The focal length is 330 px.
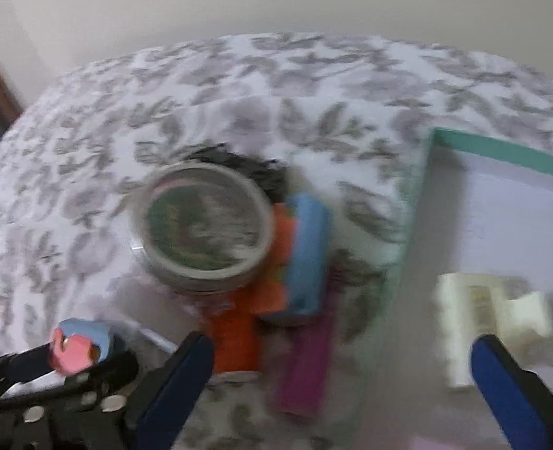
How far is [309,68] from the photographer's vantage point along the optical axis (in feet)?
0.995

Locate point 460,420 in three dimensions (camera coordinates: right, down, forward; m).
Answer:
(0.083, 0.093, 0.115)

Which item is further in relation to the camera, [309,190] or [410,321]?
[309,190]

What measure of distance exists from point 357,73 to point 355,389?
268mm

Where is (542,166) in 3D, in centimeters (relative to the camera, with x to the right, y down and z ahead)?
(16.8, -4.1, 15.5)

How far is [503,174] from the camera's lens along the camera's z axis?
176mm

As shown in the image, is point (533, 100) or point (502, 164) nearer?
point (502, 164)

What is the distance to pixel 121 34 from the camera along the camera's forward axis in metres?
0.509

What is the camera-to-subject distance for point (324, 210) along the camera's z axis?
0.170 m

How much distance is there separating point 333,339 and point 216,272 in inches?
2.70

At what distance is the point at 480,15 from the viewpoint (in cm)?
24.8

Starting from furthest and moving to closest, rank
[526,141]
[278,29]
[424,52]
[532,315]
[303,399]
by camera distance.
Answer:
[278,29] > [424,52] > [526,141] > [303,399] > [532,315]

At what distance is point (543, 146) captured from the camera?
0.185m

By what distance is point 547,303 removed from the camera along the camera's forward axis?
129 mm

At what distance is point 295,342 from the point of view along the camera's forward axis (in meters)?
0.157

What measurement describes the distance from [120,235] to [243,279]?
0.149 meters

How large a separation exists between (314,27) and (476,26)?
0.200m

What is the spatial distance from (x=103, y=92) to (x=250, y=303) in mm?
453

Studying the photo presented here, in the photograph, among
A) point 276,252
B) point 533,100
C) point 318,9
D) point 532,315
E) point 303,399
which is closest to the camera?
point 532,315

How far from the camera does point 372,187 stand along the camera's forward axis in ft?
0.663

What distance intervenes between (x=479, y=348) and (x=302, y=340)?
0.293 ft

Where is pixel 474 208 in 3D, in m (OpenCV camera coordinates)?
(0.120, -0.012, 0.173)
